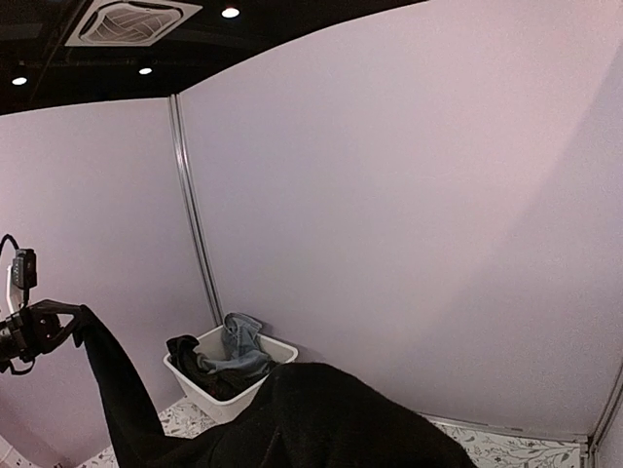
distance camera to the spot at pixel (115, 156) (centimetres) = 80.5
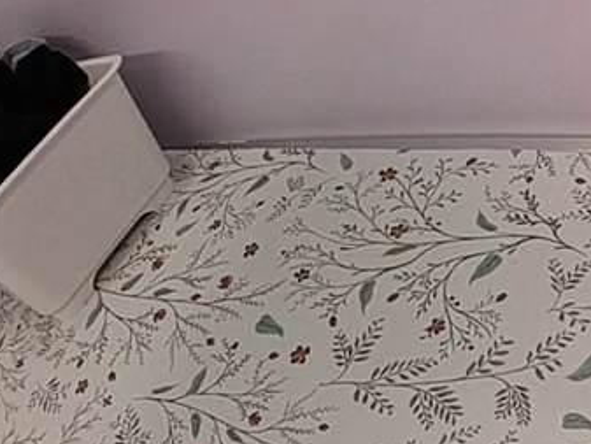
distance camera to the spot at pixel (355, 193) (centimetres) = 55.0
